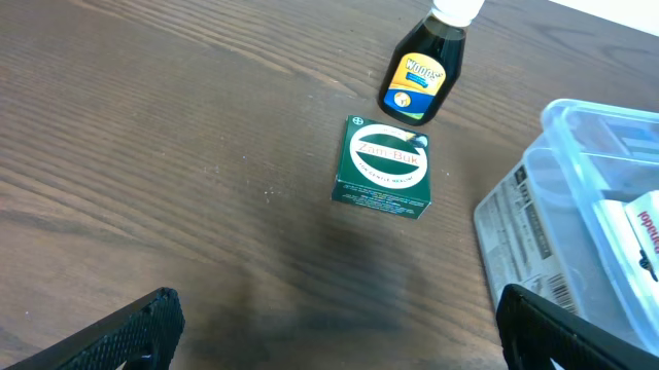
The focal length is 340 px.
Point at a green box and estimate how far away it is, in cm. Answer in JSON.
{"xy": [384, 169], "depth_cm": 22.6}
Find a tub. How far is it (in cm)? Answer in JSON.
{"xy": [552, 195], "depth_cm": 16.4}
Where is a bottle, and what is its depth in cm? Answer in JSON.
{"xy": [421, 76], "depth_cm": 25.3}
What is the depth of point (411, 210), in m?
0.230
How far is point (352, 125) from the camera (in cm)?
24.2
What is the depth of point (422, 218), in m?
0.241
